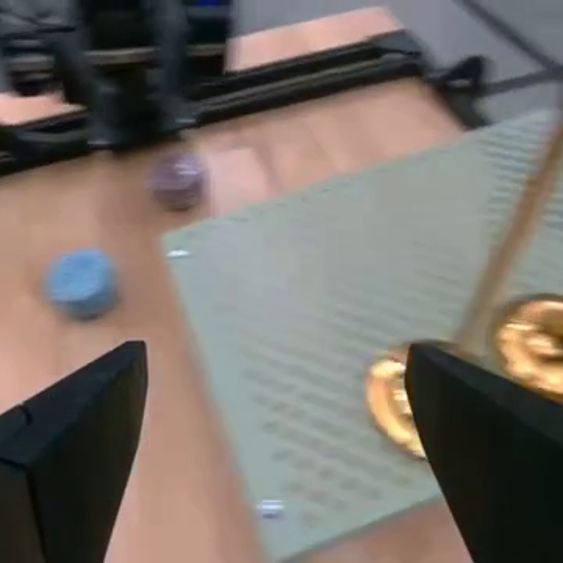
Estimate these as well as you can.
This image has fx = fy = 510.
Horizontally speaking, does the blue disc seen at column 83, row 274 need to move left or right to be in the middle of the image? right
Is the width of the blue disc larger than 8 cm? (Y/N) N
